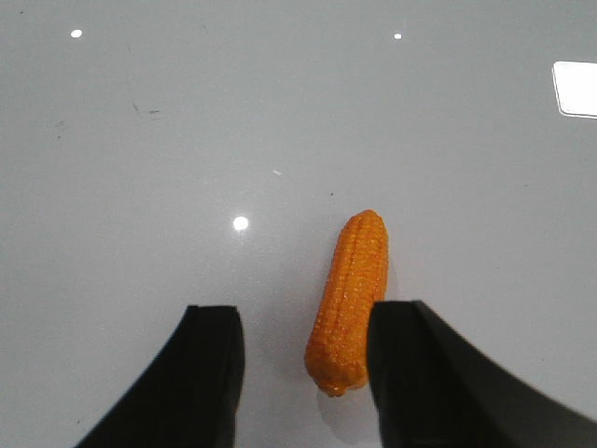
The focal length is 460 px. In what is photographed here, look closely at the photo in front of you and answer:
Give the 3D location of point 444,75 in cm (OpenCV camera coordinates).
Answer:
(14.9, -13.8, 46.1)

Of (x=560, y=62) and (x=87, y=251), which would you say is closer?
(x=87, y=251)

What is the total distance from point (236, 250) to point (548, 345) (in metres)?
0.235

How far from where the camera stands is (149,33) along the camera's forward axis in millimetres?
518

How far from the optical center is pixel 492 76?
0.457 meters

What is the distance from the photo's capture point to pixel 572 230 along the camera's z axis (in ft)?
1.195

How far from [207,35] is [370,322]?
1.556ft

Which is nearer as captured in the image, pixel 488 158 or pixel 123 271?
pixel 123 271

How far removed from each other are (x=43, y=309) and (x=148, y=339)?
87 mm

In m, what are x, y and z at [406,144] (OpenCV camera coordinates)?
(0.101, -0.063, 0.418)

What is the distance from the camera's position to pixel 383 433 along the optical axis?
9.6 centimetres

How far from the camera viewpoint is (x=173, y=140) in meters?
0.434

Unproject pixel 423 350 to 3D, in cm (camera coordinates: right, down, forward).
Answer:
(2.6, 2.8, 9.3)

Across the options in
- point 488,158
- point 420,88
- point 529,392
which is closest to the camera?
point 529,392

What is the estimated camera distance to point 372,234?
0.329 metres

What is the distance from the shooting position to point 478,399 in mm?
74

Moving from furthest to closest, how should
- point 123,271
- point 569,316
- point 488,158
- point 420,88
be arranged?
point 420,88
point 488,158
point 123,271
point 569,316

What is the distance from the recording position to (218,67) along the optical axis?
1.584 ft

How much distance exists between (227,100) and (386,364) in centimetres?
40.3

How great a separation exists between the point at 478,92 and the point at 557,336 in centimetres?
23.7

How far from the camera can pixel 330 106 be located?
17.59 inches

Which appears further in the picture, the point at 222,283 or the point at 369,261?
the point at 222,283

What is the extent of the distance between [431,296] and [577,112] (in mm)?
238
